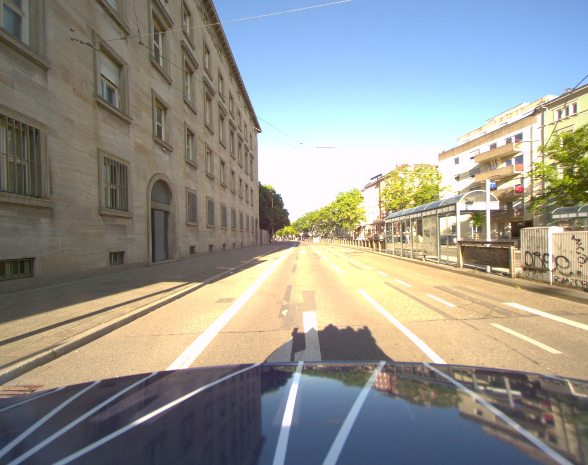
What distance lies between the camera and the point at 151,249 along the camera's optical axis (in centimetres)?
1219

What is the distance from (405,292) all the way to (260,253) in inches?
727

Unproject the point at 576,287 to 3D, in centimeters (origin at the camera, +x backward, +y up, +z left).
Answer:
(-519, -123, -631)

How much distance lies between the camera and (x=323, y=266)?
1298 cm

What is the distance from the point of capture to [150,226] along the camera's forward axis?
12134 mm

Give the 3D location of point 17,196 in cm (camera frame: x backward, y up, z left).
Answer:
(-696, 98, 757)

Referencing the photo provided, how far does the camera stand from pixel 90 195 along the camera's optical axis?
8849 millimetres

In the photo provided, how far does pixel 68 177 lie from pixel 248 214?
25341 millimetres

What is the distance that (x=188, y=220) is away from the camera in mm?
15959

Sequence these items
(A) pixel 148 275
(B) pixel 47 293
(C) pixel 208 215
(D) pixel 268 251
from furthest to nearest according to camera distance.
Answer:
(D) pixel 268 251 → (C) pixel 208 215 → (A) pixel 148 275 → (B) pixel 47 293

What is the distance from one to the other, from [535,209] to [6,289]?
35.4 metres

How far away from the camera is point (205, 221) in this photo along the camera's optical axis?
61.5ft

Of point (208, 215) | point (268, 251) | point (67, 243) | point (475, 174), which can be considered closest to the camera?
point (67, 243)

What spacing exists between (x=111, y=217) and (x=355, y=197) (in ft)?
208

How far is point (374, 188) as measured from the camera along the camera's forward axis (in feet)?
212

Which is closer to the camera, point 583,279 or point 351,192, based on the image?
point 583,279

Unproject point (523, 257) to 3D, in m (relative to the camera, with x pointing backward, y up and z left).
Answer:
(-6.48, -0.68, -6.35)

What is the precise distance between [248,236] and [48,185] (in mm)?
25852

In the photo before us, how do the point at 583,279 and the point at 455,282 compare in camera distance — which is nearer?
the point at 583,279

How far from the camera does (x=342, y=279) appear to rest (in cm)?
906

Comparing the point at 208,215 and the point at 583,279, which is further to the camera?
the point at 208,215

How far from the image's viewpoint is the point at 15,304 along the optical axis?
5964 mm

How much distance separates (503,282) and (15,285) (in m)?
13.3
